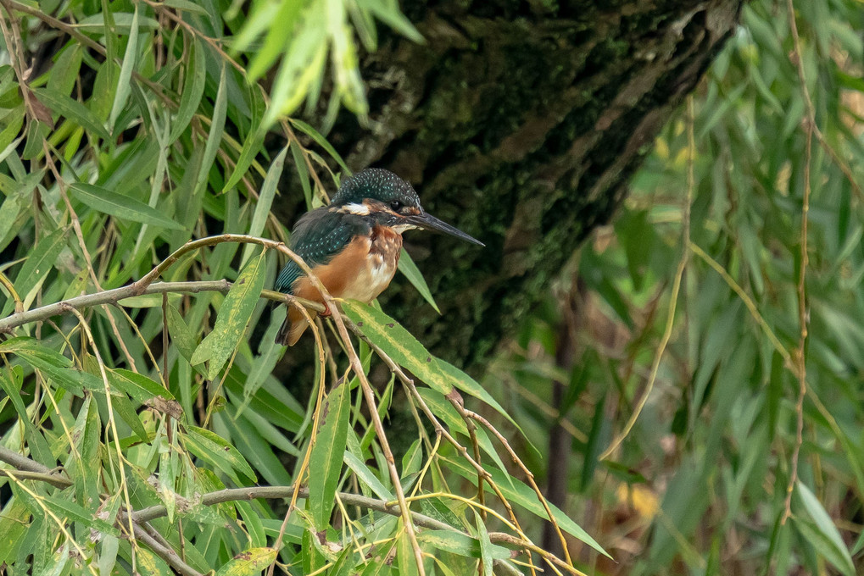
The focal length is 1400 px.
**If you measured the narrow green leaf located at 527,500 with a tape, what would you get along its longest side? Roughly is fine. Answer in a sentence.**
The actual length of the narrow green leaf located at 527,500 is close to 86 mm.

**The kingfisher located at 354,242 width? Roughly is fine. Answer in a sentence.**
The kingfisher located at 354,242 is roughly 55 mm across.

**How far is it from the kingfisher located at 354,242 over to the narrow green leaf located at 527,500? Roughly is fine. Answer in a sentence.**
The vector from the kingfisher located at 354,242 to the narrow green leaf located at 527,500 has a length of 191 mm.

